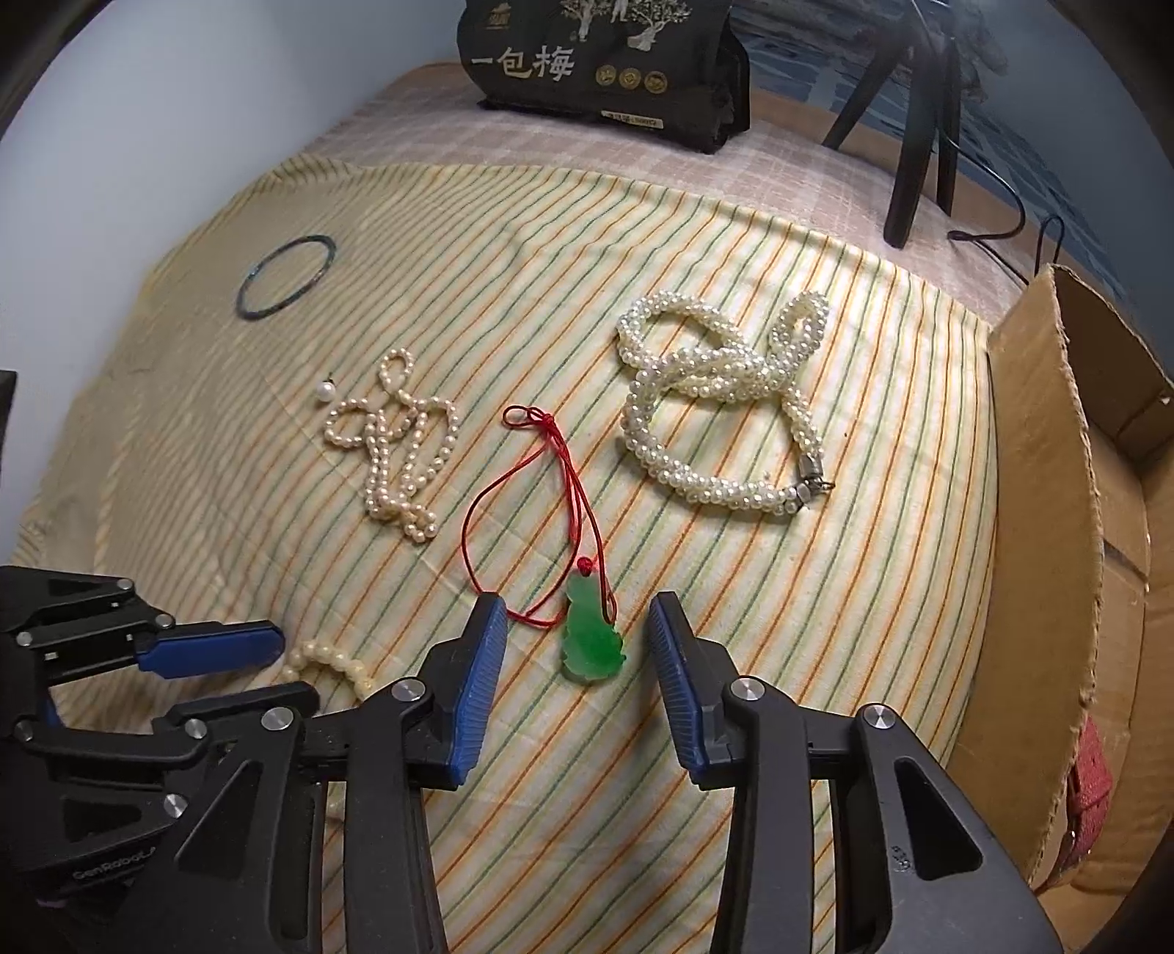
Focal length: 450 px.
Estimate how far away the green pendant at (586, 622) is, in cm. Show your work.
True span ≈ 3.1 cm
Edge pixels: (577, 571), (597, 680)
Span in the image = sqrt((597 - 577)^2 + (680 - 571)^2) = 111 px
Distance = focal length * true span / span in the image = 450 * 3.1 / 111 = 12.6 cm
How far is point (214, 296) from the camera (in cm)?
21.4
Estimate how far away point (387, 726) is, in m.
0.066
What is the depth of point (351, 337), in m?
0.177
